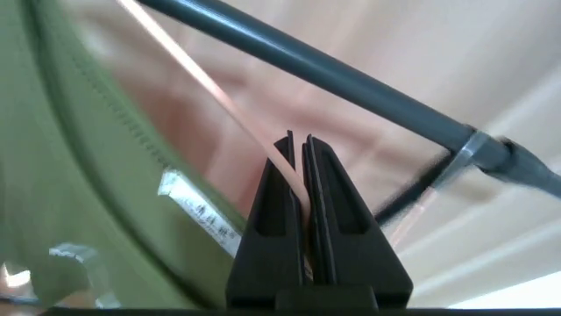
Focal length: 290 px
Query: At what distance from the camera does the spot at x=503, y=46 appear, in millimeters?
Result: Estimated at 422 millimeters.
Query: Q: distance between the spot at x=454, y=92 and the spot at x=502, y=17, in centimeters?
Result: Around 13.4 centimeters.
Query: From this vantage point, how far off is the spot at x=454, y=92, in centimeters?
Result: 49.2 centimeters from the camera.
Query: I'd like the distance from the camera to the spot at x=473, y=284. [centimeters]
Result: It's 97.2 centimeters away.
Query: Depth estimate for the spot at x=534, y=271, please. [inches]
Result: About 33.0 inches from the camera.
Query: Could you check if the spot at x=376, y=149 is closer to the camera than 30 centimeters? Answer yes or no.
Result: No.
